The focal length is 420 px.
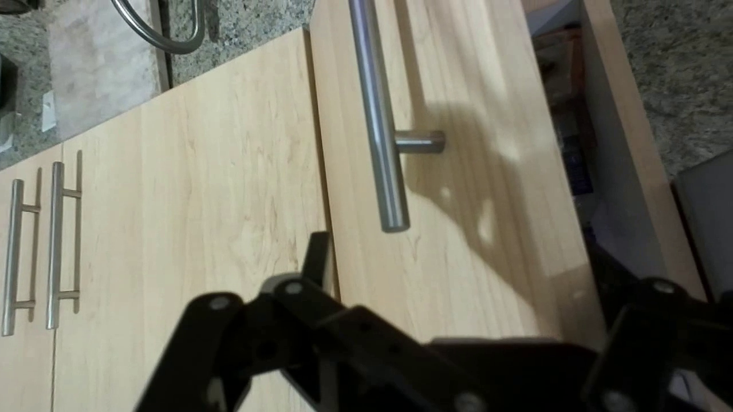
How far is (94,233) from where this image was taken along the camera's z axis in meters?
0.523

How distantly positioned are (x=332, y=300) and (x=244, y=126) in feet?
1.185

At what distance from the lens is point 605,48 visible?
313mm

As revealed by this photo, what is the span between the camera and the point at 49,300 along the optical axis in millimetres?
490

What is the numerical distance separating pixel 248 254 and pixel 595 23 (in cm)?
35.2

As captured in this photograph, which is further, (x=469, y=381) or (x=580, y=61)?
(x=580, y=61)

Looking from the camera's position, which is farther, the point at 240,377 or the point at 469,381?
the point at 240,377

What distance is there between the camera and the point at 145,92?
37.47 inches

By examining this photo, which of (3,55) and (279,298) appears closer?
(279,298)

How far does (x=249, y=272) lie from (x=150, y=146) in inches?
8.73

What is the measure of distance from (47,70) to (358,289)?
1.387 m

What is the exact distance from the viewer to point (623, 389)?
0.236ft

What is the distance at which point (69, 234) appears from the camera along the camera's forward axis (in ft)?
1.784

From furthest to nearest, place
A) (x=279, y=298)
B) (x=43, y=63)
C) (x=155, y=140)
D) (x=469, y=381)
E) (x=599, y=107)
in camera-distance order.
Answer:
(x=43, y=63) → (x=155, y=140) → (x=599, y=107) → (x=279, y=298) → (x=469, y=381)

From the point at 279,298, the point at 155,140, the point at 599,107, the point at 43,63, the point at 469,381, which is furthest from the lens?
the point at 43,63

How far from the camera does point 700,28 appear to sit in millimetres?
516

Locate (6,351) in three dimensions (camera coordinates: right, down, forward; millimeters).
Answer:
(-487, 195, 564)

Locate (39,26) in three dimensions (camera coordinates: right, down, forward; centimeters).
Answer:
(-99.7, -54.6, 127.1)

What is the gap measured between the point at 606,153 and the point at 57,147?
0.699 meters

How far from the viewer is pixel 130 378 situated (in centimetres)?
45.3

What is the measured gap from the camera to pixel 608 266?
13.0cm

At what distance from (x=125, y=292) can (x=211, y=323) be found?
17.89 inches

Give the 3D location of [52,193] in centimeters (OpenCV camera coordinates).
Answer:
(-39.3, -1.7, 52.2)
